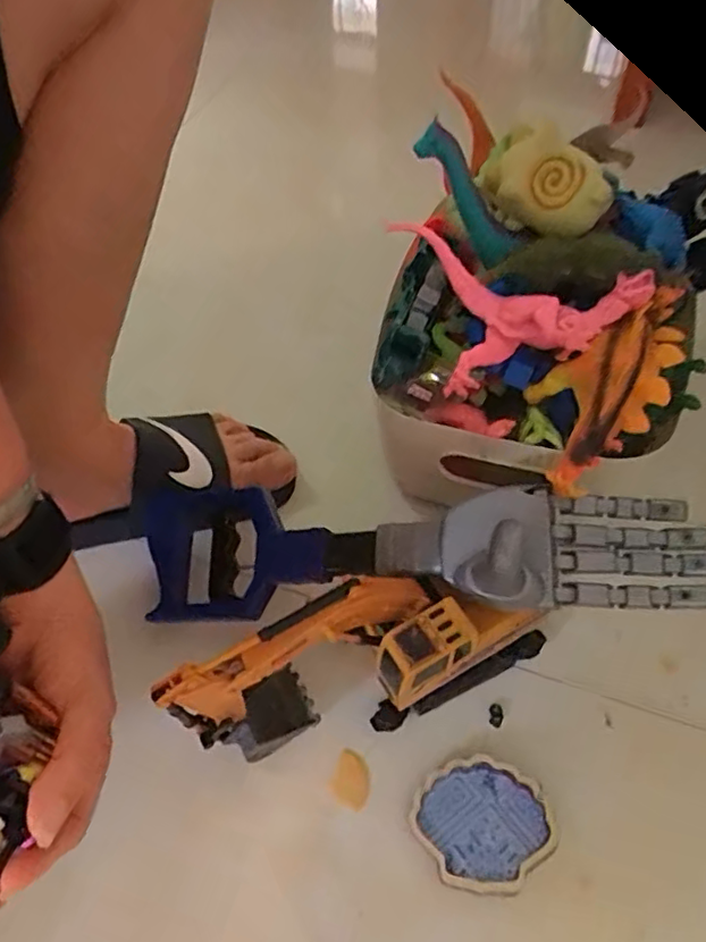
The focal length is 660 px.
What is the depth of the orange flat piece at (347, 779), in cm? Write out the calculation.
Opposite edges: (351, 749), (351, 809)
Real span ≈ 3.6 cm
Span in pixels = 809 - 749 = 60 px
Depth = focal length * real span / span in pixels = 660 * 3.6 / 60 = 39.6 cm
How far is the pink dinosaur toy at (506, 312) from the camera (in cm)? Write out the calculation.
Opposite edges: (387, 229), (656, 285)
Real span ≈ 17.6 cm
Span in pixels = sqrt((656 - 387)^2 + (285 - 229)^2) = 275 px
Depth = focal length * real span / span in pixels = 660 * 17.6 / 275 = 42.2 cm
